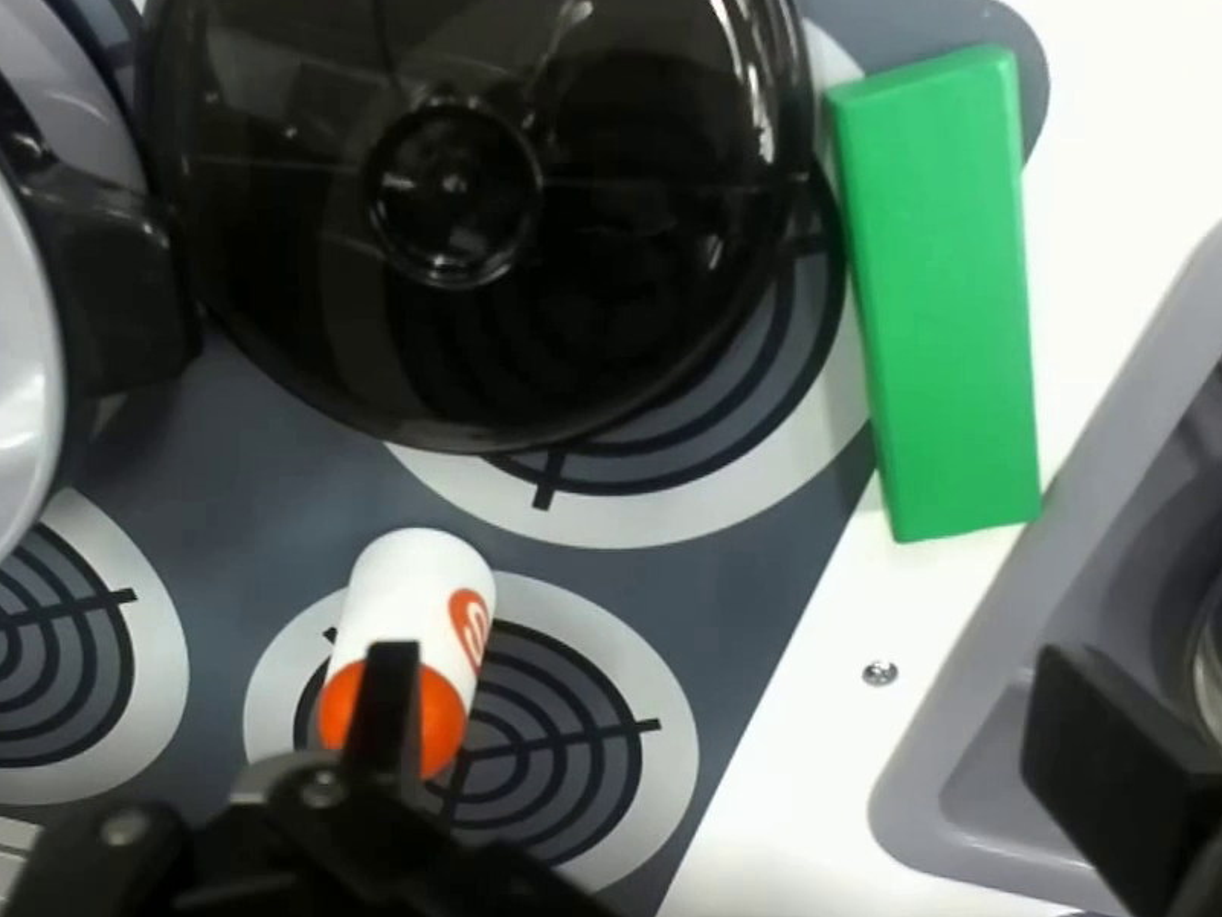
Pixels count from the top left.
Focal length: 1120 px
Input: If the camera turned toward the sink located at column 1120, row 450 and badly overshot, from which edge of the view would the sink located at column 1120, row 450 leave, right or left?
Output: Left
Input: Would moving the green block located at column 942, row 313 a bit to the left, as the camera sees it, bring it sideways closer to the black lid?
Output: Yes
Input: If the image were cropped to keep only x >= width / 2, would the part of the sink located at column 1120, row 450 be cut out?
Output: No
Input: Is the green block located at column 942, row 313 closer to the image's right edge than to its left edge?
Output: Yes
